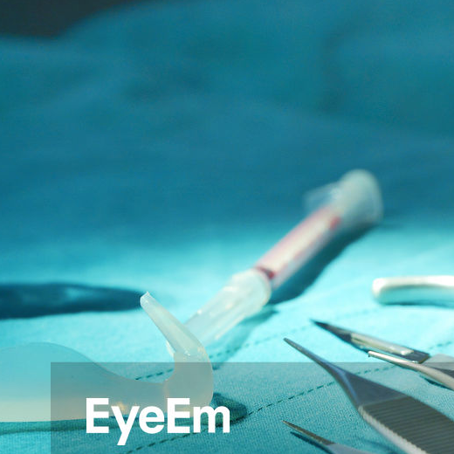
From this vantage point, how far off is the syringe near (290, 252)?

The syringe near (290, 252) sits about 38.8 centimeters away.

